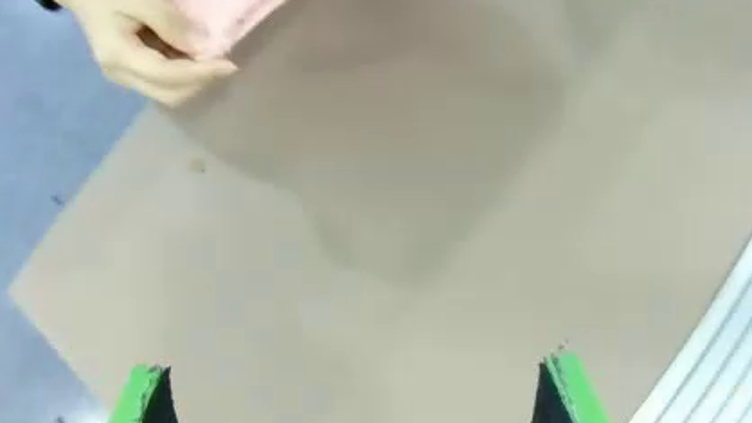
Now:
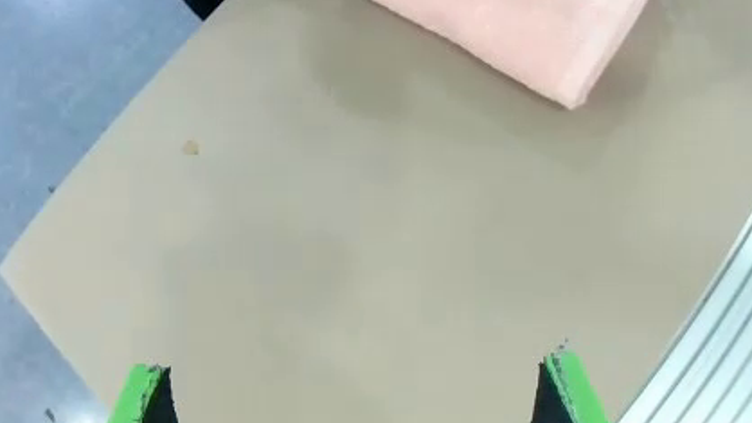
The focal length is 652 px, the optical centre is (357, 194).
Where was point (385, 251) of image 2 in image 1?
[395, 263]
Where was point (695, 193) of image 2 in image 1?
[700, 198]
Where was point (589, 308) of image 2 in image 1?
[598, 315]
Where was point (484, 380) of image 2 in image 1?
[496, 389]
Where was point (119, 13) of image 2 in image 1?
hidden
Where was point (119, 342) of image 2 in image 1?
[133, 360]
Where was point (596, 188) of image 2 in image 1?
[602, 195]
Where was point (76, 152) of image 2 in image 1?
[78, 160]
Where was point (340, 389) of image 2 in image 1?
[355, 402]
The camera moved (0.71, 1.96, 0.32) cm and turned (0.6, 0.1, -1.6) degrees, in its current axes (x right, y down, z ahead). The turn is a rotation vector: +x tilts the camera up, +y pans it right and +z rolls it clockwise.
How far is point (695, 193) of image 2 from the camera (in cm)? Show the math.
Match in image 1: (700, 198)
Lens distortion: too large to triangulate
Estimated depth ≈ 58.1 cm
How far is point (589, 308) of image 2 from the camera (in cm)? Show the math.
Match in image 1: (598, 315)
Lens distortion: too large to triangulate
Estimated depth ≈ 56.8 cm
